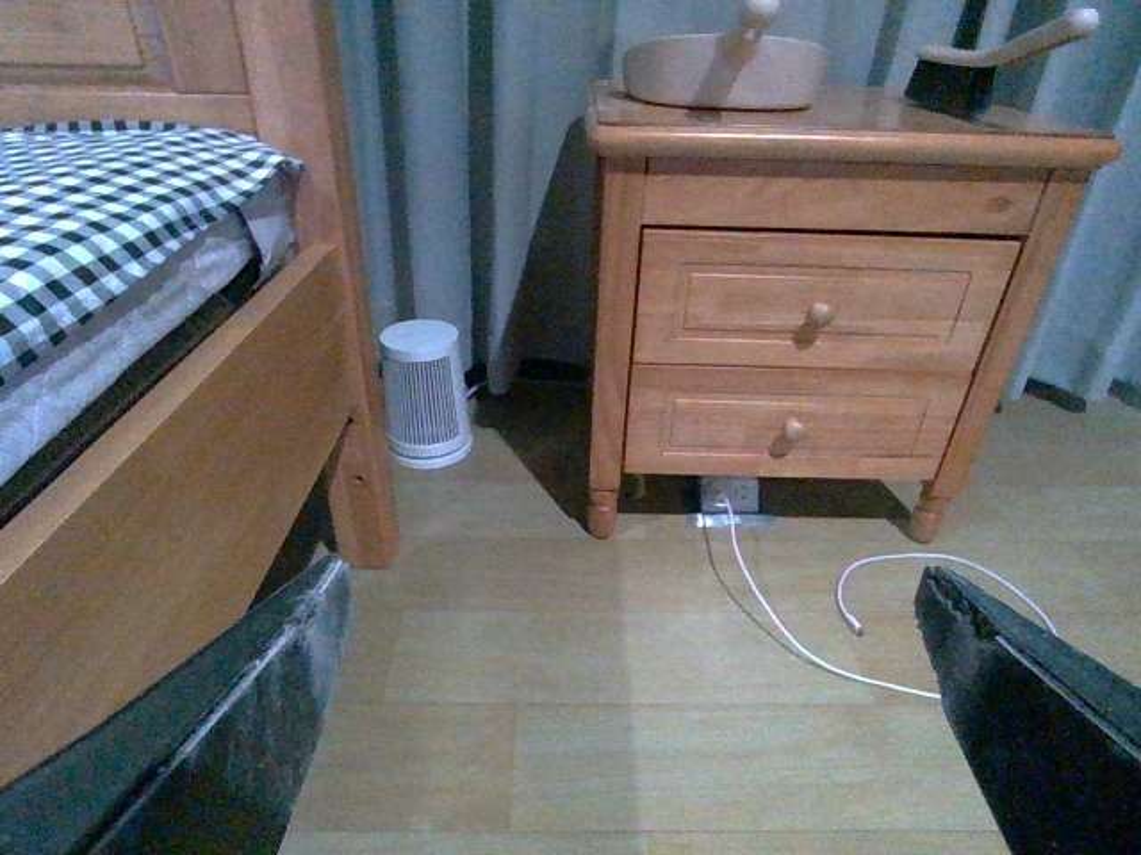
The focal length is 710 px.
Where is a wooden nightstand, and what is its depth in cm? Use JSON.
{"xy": [826, 275], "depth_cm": 73.6}
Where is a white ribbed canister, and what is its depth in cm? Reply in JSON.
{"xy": [425, 392], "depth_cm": 101.4}
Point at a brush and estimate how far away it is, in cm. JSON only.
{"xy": [952, 81], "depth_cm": 77.1}
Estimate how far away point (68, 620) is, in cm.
31.1
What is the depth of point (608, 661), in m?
0.761
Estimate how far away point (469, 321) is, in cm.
119.9
